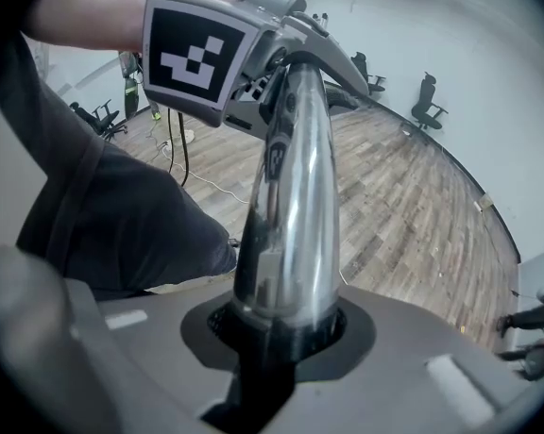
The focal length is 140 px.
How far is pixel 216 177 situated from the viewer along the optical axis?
113.4 centimetres

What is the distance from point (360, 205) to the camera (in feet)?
3.28

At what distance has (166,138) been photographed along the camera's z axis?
4.835ft

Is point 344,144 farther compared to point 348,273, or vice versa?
point 344,144

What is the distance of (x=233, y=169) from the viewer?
1177 millimetres

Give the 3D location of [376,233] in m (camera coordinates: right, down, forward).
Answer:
(0.747, 0.130, 0.888)

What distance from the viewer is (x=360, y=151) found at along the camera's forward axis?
4.347 feet

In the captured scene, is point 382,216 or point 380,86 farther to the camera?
point 380,86

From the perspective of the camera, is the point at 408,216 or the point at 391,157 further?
the point at 391,157

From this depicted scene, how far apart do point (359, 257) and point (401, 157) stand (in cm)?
156.6

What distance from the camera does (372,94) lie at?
2098 millimetres

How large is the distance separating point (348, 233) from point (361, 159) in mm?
884

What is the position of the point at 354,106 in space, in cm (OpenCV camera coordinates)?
(9.2, -12.4, 12.0)

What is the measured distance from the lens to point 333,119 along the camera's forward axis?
1668mm

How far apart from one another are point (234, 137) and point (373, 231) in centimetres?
159.0

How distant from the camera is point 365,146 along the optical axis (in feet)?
4.51

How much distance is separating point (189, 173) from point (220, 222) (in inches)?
24.73
